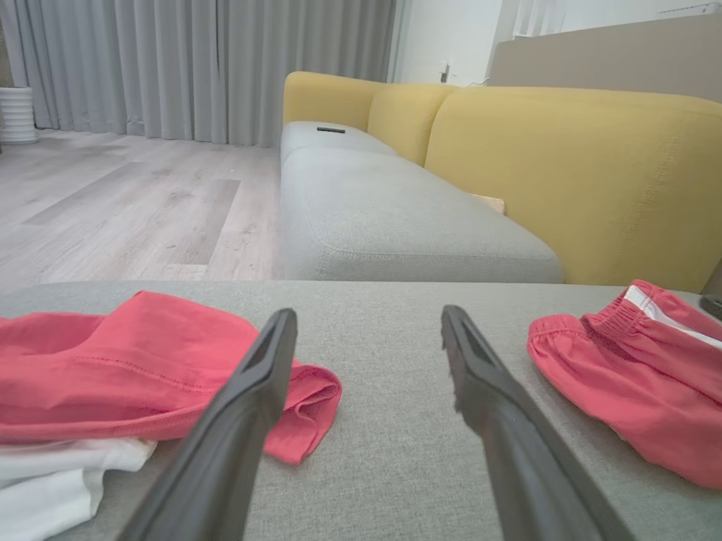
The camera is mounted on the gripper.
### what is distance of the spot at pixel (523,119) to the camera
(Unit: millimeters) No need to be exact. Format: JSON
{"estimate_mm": 1031}

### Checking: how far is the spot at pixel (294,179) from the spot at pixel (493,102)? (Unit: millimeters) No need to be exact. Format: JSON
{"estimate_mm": 698}

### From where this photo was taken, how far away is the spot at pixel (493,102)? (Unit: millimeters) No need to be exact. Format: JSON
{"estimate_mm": 1209}

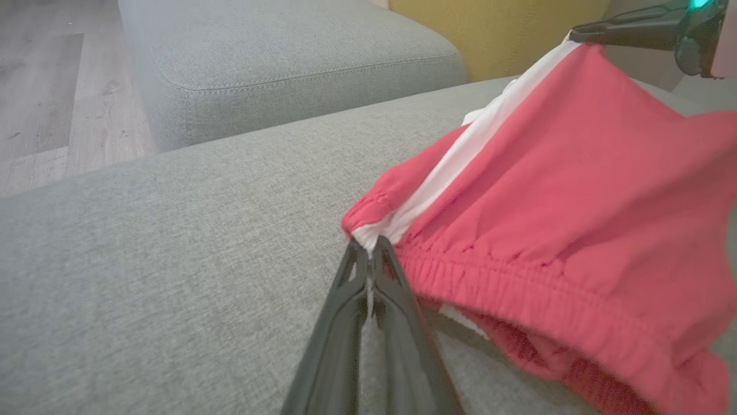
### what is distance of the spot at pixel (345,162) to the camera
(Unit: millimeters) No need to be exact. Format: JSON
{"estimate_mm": 177}

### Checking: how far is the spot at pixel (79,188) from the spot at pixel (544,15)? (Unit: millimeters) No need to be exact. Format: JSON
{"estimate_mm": 703}

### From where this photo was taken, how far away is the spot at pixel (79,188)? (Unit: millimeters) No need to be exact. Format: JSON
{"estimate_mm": 154}

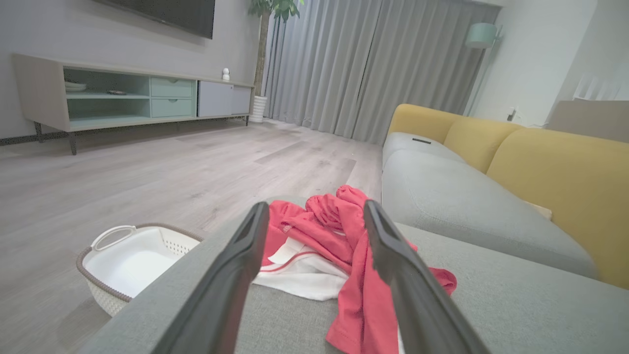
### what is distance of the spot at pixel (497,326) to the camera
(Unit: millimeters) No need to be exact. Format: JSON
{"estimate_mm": 284}

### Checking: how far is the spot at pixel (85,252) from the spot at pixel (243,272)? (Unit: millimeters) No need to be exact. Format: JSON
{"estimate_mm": 732}

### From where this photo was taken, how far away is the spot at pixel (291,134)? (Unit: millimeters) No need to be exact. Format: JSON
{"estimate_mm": 3174}

